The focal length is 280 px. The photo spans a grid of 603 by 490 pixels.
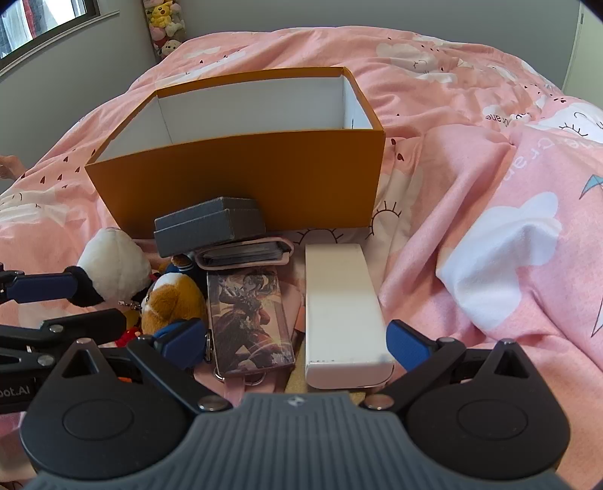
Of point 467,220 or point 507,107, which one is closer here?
point 467,220

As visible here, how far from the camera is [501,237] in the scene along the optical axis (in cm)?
15.6

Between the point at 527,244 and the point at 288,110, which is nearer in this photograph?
the point at 527,244

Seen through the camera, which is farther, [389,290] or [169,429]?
[389,290]

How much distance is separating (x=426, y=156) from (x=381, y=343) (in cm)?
21.8

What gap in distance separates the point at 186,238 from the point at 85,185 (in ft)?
1.06

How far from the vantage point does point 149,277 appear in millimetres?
251

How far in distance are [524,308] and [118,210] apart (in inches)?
14.95

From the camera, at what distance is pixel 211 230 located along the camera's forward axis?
20.0 centimetres

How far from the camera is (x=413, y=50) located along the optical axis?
1.693ft

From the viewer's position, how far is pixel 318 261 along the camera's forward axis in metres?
0.26

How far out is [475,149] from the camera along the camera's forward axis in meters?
0.23

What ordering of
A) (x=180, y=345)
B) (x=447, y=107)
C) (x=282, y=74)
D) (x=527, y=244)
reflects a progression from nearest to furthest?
(x=180, y=345) < (x=527, y=244) < (x=282, y=74) < (x=447, y=107)

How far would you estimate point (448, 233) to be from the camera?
21.7cm

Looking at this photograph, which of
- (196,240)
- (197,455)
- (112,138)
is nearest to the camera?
(197,455)

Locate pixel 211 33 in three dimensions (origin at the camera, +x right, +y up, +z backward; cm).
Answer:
(-61.7, 160.5, -152.1)

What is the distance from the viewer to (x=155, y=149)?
0.22 m

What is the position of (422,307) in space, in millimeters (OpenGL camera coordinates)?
(106, -44, -219)

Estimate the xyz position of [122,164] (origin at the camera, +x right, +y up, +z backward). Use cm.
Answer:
(-16.7, 8.6, -22.4)

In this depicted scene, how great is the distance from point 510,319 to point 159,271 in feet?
1.02

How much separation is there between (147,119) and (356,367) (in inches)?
16.05

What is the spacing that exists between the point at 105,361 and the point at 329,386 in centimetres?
15.0

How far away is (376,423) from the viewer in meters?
0.05
